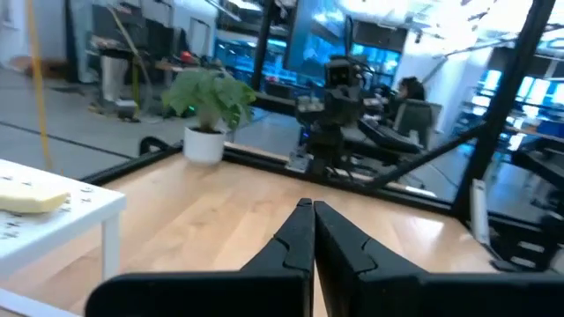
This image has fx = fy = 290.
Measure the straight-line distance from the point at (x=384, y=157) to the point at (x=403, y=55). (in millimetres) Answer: 4012 millimetres
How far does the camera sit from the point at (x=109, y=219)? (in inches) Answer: 8.4 inches
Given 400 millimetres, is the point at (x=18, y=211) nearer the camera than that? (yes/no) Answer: yes
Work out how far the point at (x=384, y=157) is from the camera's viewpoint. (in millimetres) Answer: 1071 millimetres
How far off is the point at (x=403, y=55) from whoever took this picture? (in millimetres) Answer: 4420 millimetres
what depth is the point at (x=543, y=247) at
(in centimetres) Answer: 66.6 centimetres
